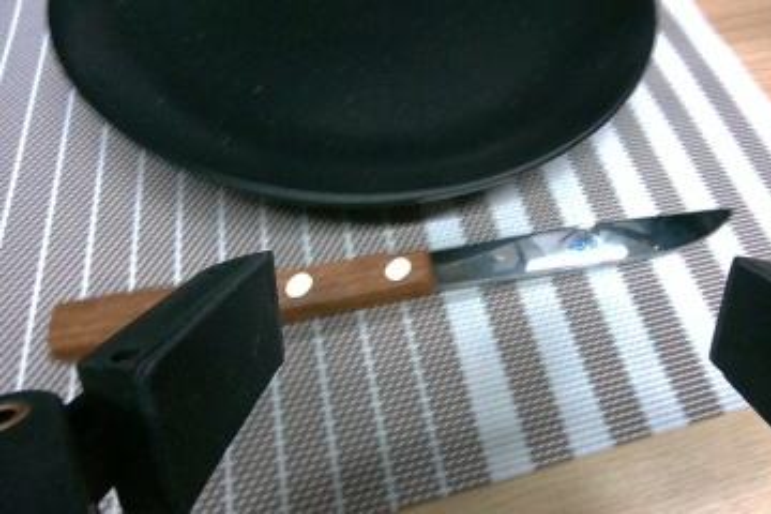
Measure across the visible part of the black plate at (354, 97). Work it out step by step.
Real size ≈ 15.8 cm
Edges: (88, 101), (624, 101)
Apparent size = 624 - 88 = 536 px
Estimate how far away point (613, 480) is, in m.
0.119
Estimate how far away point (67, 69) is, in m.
0.136
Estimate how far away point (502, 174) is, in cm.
13.0
